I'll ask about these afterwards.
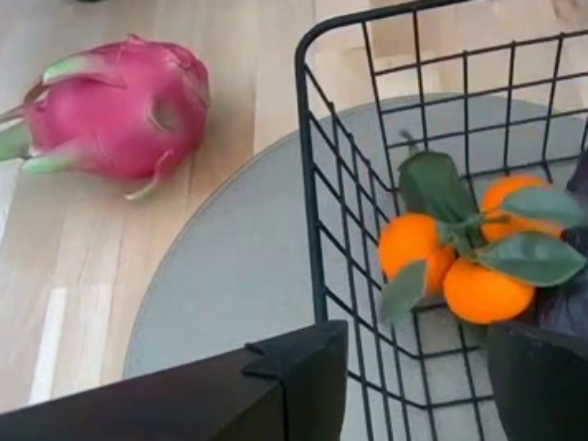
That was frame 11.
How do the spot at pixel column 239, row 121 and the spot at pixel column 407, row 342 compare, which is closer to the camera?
spot at pixel column 407, row 342

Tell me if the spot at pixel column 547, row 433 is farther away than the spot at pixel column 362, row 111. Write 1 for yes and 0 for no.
0

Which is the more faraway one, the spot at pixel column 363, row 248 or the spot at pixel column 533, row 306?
spot at pixel column 363, row 248

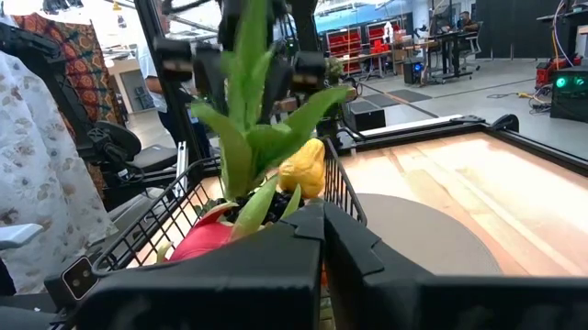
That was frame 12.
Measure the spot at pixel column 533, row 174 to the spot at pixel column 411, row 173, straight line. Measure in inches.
7.5

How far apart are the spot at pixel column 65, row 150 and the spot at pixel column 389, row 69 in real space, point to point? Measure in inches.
188.3

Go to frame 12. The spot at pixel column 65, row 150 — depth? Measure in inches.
78.9

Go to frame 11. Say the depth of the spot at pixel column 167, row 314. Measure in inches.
14.8

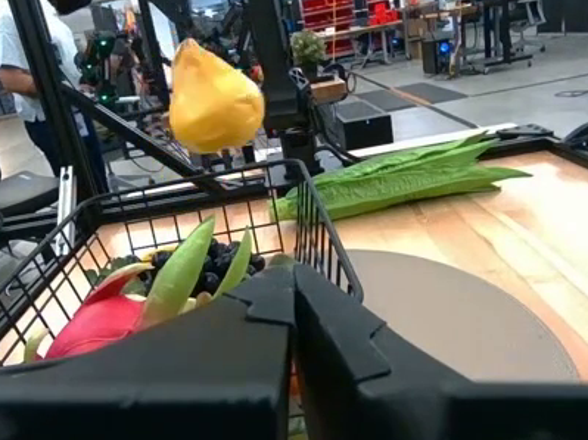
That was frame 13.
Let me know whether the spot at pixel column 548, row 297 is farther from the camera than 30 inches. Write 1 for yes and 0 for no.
0

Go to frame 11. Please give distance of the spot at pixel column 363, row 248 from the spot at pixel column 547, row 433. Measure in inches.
9.7

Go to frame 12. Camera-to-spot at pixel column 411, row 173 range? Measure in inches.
22.7

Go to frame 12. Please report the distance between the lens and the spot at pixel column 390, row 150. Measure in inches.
28.6

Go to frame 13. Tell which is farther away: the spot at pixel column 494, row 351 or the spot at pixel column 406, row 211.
spot at pixel column 406, row 211

